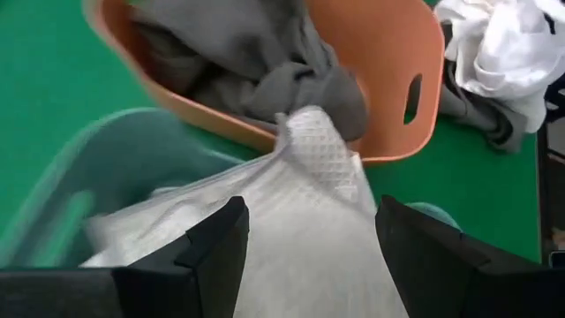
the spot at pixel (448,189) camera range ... 0.365 meters
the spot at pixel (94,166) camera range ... 0.184 meters
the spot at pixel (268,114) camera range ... 0.249 meters
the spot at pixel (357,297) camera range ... 0.169 meters
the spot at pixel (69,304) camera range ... 0.036 meters
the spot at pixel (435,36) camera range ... 0.279 meters
